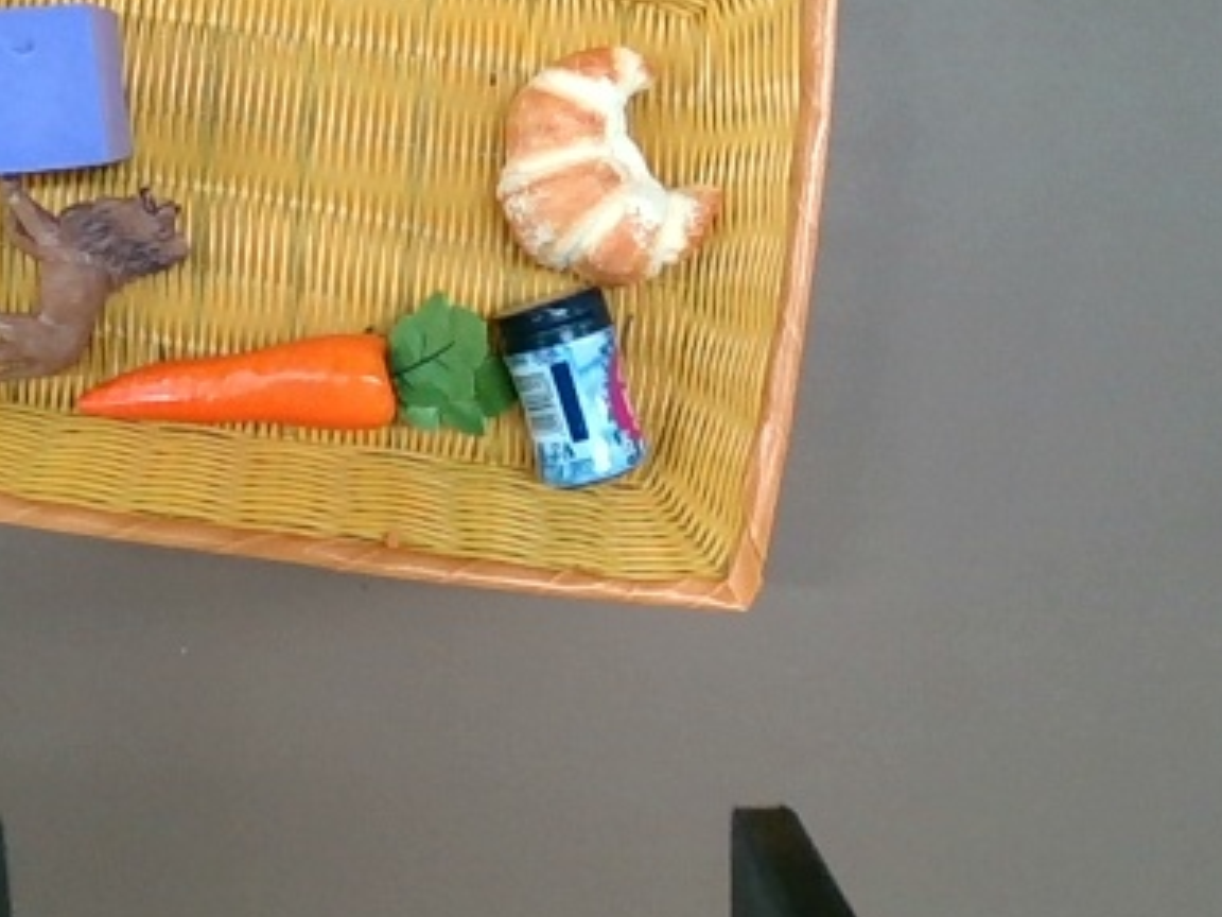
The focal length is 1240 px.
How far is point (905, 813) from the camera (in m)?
0.583
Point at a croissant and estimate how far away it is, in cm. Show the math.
Location: (587, 202)
Edges: (538, 77), (653, 275)
Size in the image = √((653 − 538)² + (275 − 77)²) = 229 px
Physical size ≈ 9.4 cm
Distance = focal length × physical size ÷ size in the image = 1240 × 9.4 ÷ 229 = 50.9 cm
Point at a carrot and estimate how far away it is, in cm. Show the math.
Location: (316, 383)
Edges: (103, 382), (393, 382)
Size in the image = 393 − 103 = 290 px
Physical size ≈ 13.0 cm
Distance = focal length × physical size ÷ size in the image = 1240 × 13.0 ÷ 290 = 55.6 cm
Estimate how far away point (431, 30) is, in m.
0.531
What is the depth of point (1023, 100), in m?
0.539
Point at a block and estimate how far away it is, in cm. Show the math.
Location: (27, 71)
Edges: (26, 8), (42, 170)
Size in the image = √((42 − 26)² + (170 − 8)²) = 163 px
Physical size ≈ 6.1 cm
Distance = focal length × physical size ÷ size in the image = 1240 × 6.1 ÷ 163 = 46.4 cm
